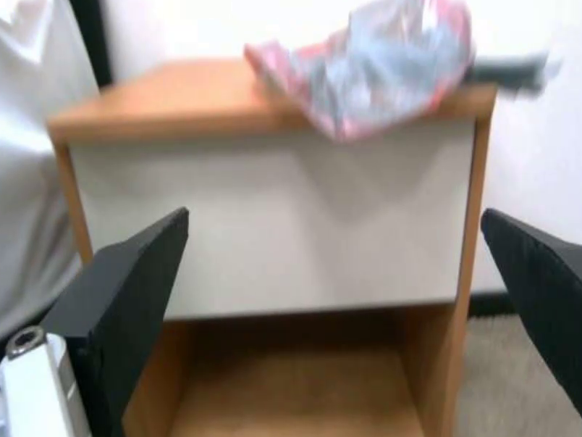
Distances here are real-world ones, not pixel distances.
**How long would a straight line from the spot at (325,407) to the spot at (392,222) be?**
About 30.2 centimetres.

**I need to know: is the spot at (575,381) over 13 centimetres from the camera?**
no

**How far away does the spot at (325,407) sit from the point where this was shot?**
I'd say 53.7 centimetres.

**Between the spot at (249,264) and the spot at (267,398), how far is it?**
Roughly 28.0 centimetres.

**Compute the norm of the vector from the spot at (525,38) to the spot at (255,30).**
Roughly 44.7 centimetres.

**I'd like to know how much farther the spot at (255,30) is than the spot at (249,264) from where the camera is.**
Looks like 24.6 centimetres.

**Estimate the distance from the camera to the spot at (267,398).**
Maybe 55.9 centimetres.

